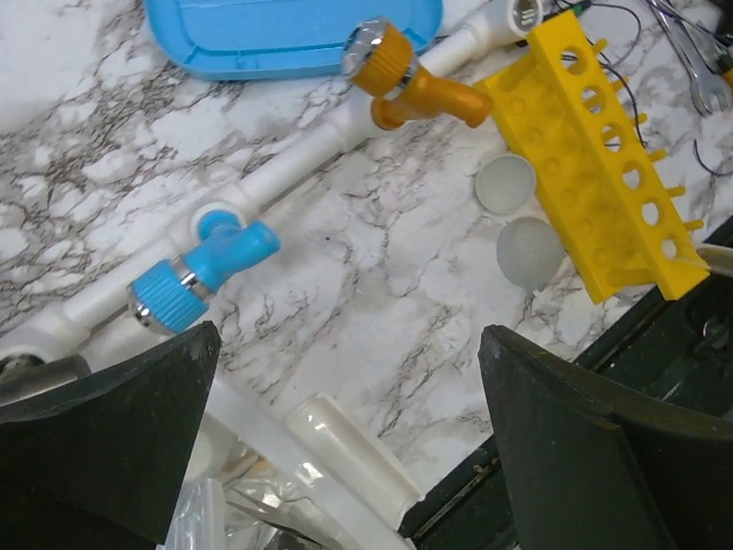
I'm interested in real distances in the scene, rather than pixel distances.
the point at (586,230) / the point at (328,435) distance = 312 mm
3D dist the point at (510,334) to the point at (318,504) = 116 mm
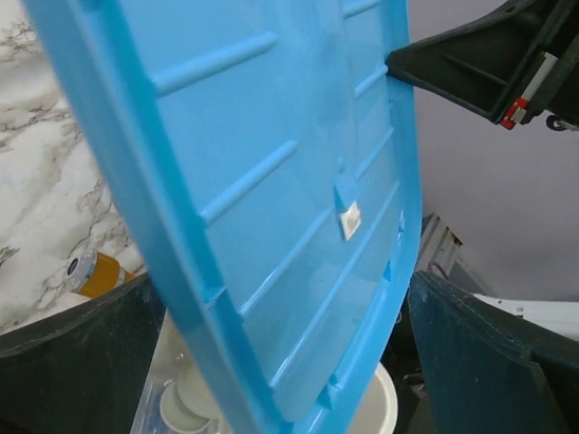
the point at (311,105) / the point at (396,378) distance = 540 mm
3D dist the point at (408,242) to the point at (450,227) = 574 mm
